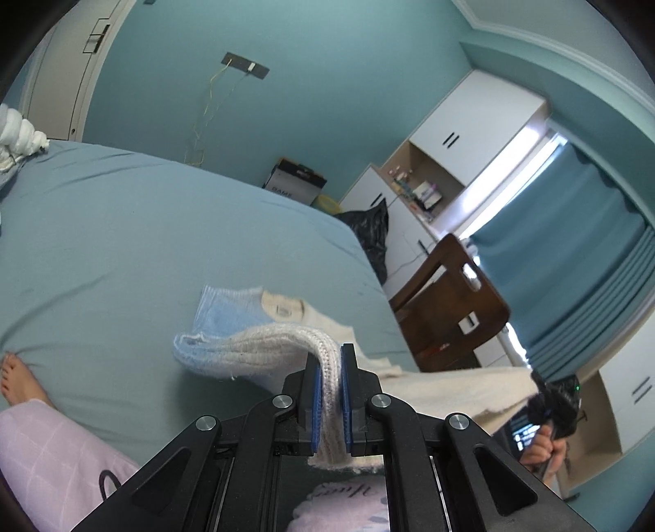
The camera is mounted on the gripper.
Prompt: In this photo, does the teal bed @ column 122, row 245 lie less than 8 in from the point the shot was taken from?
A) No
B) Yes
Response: A) No

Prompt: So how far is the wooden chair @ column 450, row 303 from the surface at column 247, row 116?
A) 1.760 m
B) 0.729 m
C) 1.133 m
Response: A) 1.760 m

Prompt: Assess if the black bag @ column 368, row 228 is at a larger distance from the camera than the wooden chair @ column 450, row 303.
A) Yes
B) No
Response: A) Yes

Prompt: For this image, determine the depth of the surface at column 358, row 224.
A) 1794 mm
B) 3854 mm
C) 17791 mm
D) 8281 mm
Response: A) 1794 mm

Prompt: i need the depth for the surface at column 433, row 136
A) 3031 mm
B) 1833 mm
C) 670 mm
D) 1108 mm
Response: B) 1833 mm

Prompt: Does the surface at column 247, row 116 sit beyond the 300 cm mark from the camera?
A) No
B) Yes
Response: A) No

